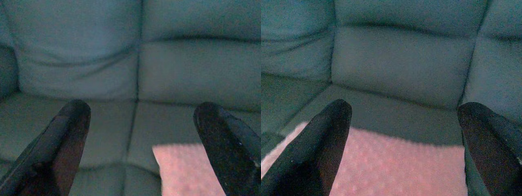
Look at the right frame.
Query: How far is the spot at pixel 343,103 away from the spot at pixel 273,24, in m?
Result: 0.715 m
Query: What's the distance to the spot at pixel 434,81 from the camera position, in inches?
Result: 22.3 in
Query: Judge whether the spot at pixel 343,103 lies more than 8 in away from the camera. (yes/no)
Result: no
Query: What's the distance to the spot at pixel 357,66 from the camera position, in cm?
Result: 61.4 cm
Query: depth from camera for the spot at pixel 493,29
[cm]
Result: 50.2 cm
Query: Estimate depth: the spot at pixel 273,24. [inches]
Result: 24.0 in
